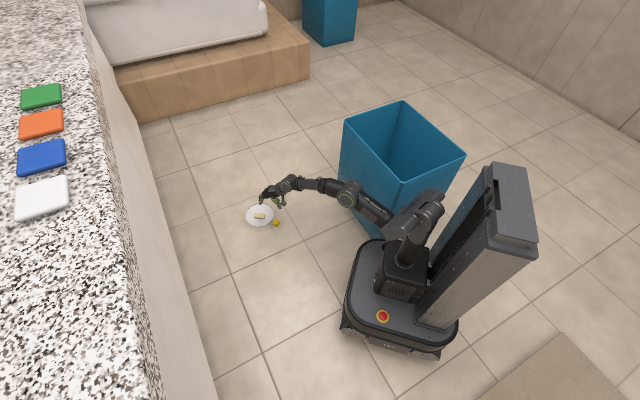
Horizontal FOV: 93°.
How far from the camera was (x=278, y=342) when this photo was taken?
1309 mm

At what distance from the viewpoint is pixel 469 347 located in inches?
51.94

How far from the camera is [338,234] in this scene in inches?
64.79

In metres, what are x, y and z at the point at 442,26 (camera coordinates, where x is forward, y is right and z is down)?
(3.247, 1.302, -1.844)

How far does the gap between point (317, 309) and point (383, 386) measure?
1.319 feet

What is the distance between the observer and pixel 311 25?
2.918 meters

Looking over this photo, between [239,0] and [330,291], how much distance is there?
1.945 meters

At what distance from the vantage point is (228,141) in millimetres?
2066

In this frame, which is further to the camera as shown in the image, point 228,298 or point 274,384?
point 228,298

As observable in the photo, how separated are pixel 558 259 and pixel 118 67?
284.9 cm

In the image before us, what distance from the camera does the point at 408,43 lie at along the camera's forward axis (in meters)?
3.000

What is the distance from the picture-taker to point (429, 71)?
2692 mm

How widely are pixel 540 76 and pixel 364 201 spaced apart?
2.443 metres

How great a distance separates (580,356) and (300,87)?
2.342m

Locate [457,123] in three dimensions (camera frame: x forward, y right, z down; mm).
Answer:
(2258, 1017, -566)

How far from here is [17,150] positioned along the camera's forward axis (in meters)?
0.656

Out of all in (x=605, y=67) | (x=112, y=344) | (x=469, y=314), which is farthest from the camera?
(x=605, y=67)

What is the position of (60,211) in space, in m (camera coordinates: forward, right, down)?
(0.564, -0.479, 0.021)

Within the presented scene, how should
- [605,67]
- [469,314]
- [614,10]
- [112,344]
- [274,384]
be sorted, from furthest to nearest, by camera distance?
[605,67] > [614,10] > [469,314] > [274,384] > [112,344]

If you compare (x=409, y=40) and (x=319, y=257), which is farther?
(x=409, y=40)

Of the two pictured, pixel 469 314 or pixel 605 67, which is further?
pixel 605 67

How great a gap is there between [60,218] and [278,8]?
125.22 inches

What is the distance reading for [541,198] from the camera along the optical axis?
1842 millimetres
